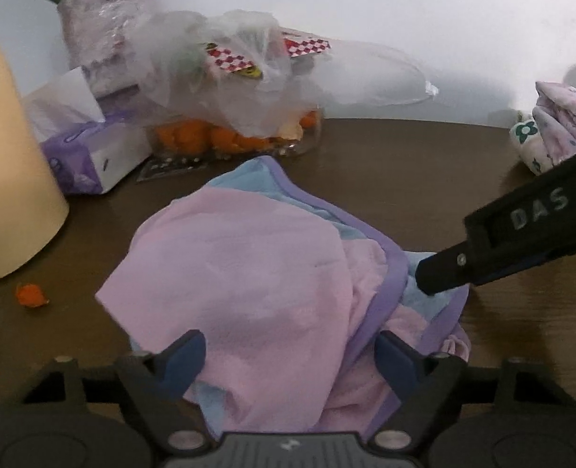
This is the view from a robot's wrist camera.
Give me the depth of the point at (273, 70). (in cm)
18.6

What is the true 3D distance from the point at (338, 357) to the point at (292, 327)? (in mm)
28

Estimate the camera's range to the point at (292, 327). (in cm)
16.3

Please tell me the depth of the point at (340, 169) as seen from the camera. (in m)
0.328

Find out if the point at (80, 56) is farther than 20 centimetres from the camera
Yes.

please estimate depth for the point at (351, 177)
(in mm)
315

